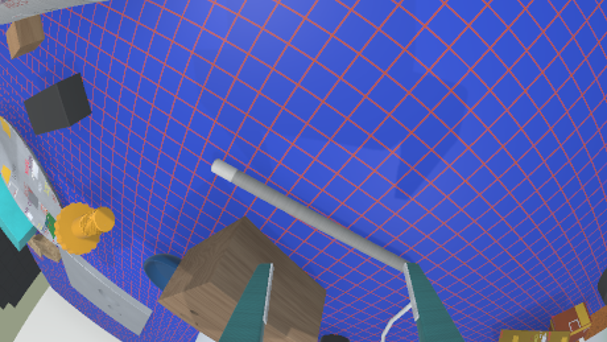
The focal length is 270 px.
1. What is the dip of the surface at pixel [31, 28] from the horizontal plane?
90 deg
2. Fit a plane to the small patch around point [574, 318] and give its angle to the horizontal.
90 deg
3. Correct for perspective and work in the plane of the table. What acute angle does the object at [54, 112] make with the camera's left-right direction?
5 deg
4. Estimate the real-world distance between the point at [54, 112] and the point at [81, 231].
10.2 centimetres
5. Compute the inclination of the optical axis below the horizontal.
56 deg
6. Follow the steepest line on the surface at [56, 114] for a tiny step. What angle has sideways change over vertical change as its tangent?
90 deg
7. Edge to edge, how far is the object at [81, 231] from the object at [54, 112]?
6.5 centimetres
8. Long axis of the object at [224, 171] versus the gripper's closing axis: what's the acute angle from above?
29 deg
